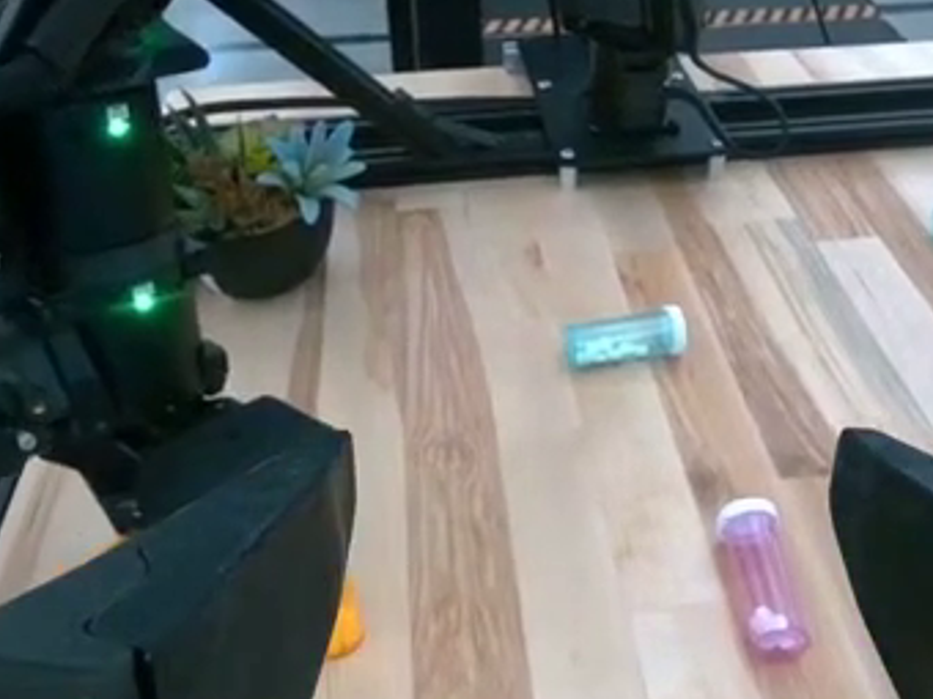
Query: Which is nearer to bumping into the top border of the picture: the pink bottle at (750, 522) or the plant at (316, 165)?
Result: the plant
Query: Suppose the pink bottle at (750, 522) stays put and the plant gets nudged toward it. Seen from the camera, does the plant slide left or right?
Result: right
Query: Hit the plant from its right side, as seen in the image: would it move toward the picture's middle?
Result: no
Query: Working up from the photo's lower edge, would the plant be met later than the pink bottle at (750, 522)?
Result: yes
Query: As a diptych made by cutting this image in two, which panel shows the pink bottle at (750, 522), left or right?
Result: right
